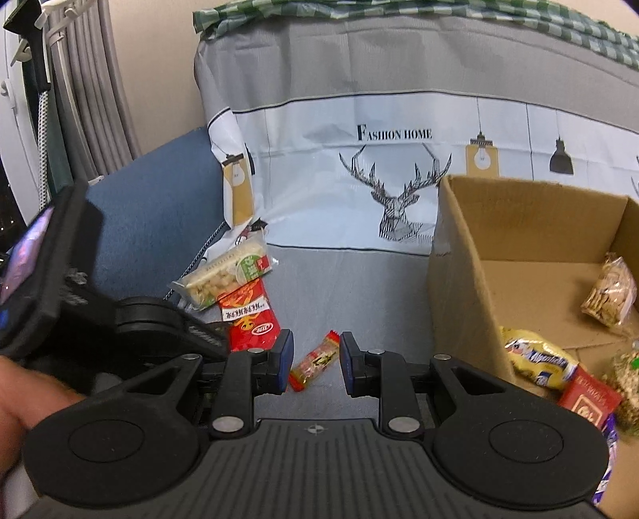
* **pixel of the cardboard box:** (459, 280)
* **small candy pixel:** (316, 359)
